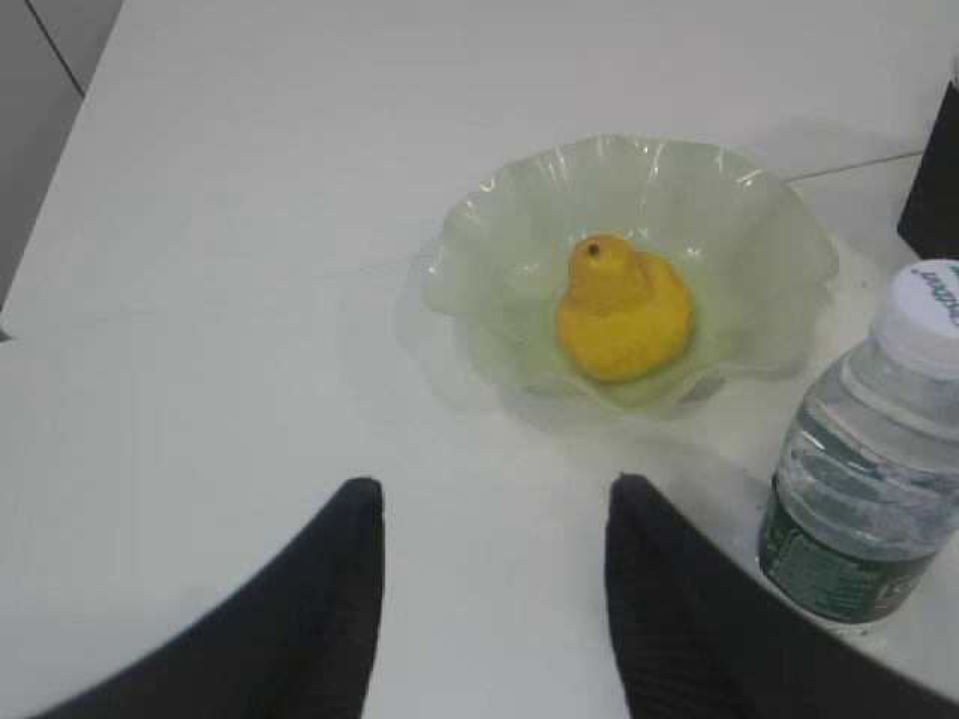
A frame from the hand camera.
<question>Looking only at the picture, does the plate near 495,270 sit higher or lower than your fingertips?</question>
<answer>higher</answer>
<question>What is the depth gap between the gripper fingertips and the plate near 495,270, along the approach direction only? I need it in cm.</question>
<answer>34.7cm</answer>
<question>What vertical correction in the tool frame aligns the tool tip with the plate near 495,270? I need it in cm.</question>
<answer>5.5cm down</answer>
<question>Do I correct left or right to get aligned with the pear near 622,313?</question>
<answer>right</answer>
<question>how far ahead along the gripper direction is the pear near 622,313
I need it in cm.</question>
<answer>25.4cm</answer>
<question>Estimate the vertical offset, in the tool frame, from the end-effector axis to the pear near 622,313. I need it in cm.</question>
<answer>5.2cm down</answer>
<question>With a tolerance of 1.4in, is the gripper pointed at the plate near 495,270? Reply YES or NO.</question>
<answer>NO</answer>
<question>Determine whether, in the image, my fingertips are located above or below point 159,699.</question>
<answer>above</answer>
